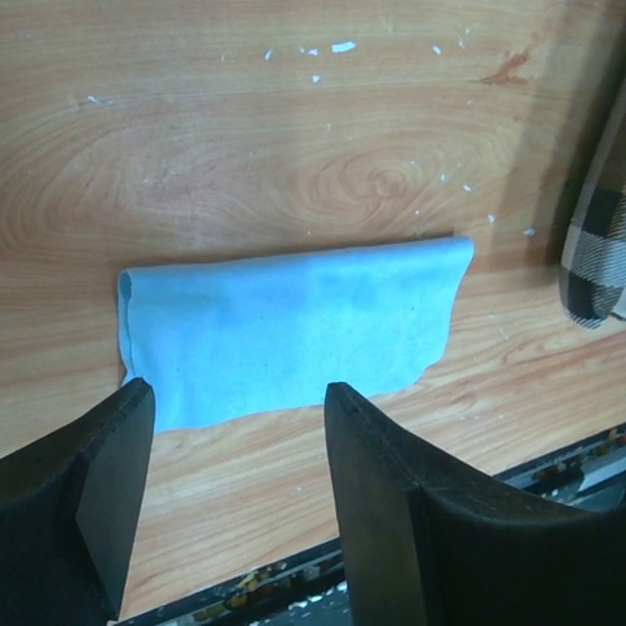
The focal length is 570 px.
How far to go forward till I'm level with the light blue cloth seen at column 257, row 329?
Answer:
44 mm
What lateral offset separates the light blue cloth seen at column 257, row 329 from the gripper's fingertips?
Answer:
right by 5 mm
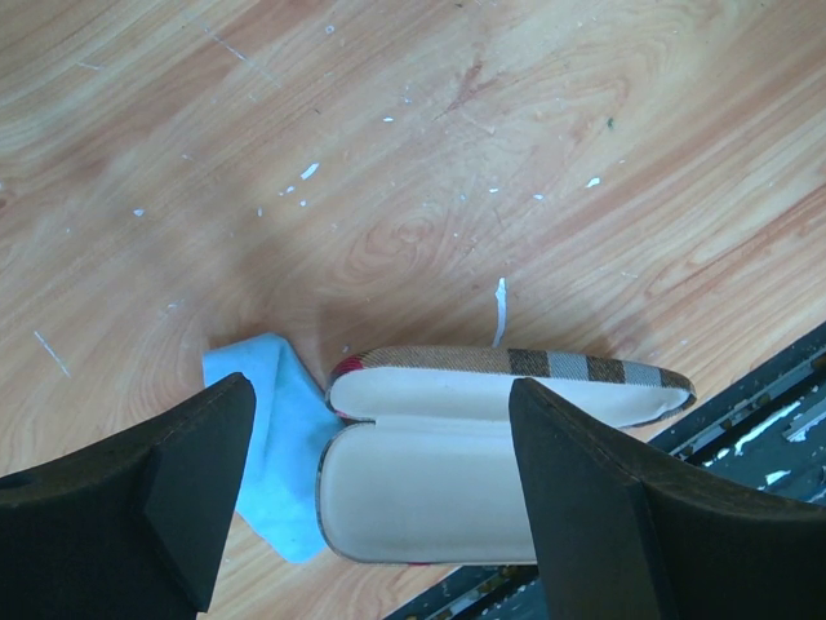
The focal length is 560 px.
How far to go forward till I'm level with the light blue cloth seen at column 297, row 425?
Answer:
43 mm
What lateral offset separates the light blue cloth seen at column 297, row 425 from the gripper's fingertips?
Answer:
left by 40 mm
